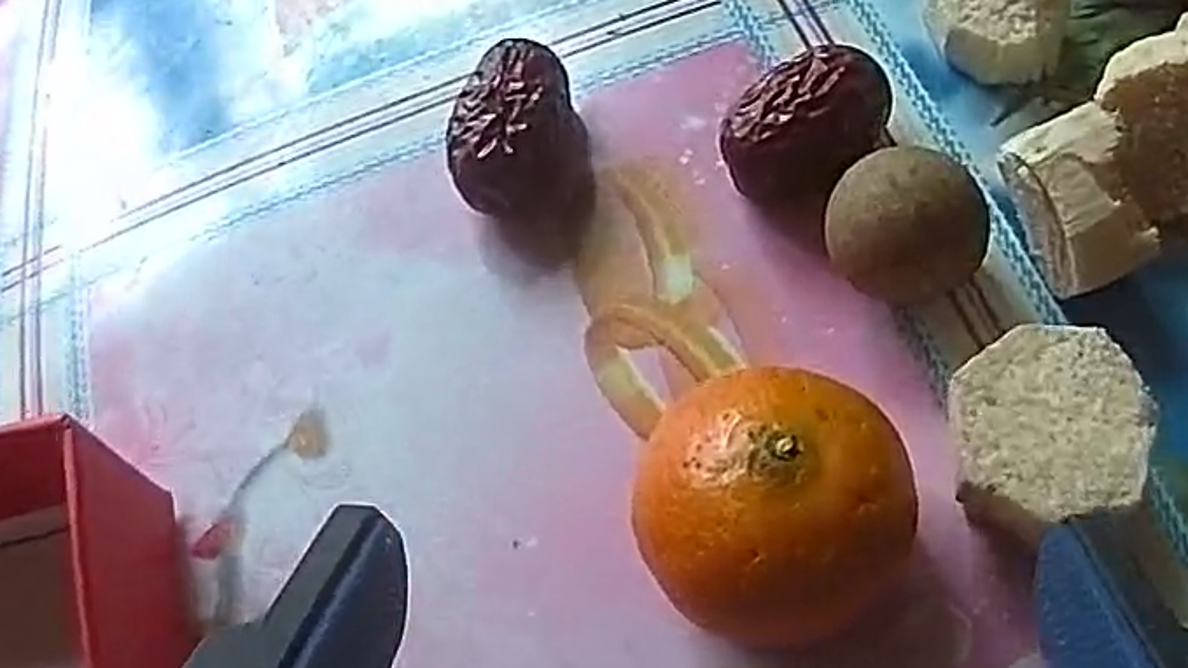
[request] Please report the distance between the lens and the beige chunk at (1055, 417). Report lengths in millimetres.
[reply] 125 mm
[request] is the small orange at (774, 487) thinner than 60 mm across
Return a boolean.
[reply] true
